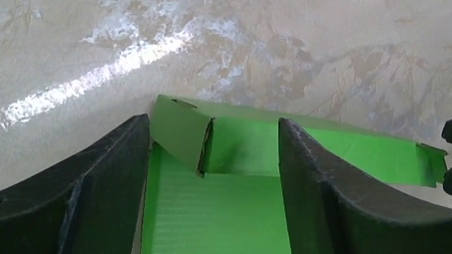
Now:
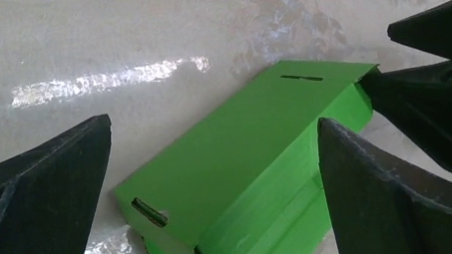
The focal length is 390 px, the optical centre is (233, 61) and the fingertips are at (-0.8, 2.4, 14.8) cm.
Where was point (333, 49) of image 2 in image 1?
[299, 73]
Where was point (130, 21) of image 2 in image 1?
[41, 134]
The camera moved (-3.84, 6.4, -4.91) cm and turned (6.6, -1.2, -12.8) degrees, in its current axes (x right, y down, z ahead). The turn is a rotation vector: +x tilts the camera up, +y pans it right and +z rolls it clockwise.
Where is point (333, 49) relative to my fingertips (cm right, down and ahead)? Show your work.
Same point in image 1: (299, 73)
Lens distortion: small
Corrected for the turn = (299, 73) rotated by (-6.6, 1.2, 12.8) degrees = (299, 134)
Disparity in y = 134 - 49 = 85 px
Pixels from centre = 134 - 61 = 73 px
Depth = (focal length · move down - pixels from centre · move ahead) / disparity = (390 · 6.4 - 73 · (-4.91)) / 85 = (2496 - (-358.43)) / 85 = 2854.43 / 85 = 33.6 cm
Right of the camera = (x - centre x) · depth / focal length = (333 - 233) · 33.6 / 390 = 8.6 cm
Down from the camera = (y - centre y) · depth / focal length = (49 - 61) · 33.6 / 390 = -1.0 cm
Offset = (right, down, depth) - fingertips = (8.6, -1.0, 33.6) - (-0.8, 2.4, 14.8) = (9.4, -3.4, 18.8) cm
Would the fingertips close on that exact spot? no
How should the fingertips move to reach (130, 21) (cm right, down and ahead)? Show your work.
Same point in image 1: (41, 134)
Lens distortion: small
Corrected for the turn = (41, 134) rotated by (-6.6, 1.2, 12.8) degrees = (30, 136)
Disparity in y = 136 - 21 = 115 px
Pixels from centre = 136 - 61 = 75 px
Depth = (focal length · move down - pixels from centre · move ahead) / disparity = (390 · 6.4 - 75 · (-4.91)) / 115 = (2496 - (-368.25)) / 115 = 2864.25 / 115 = 24.9 cm
Right of the camera = (x - centre x) · depth / focal length = (130 - 233) · 24.9 / 390 = -6.6 cm
Down from the camera = (y - centre y) · depth / focal length = (21 - 61) · 24.9 / 390 = -2.6 cm
Offset = (right, down, depth) - fingertips = (-6.6, -2.6, 24.9) - (-0.8, 2.4, 14.8) = (-5.8, -5.0, 10.1) cm
Would the fingertips close on that exact spot? no
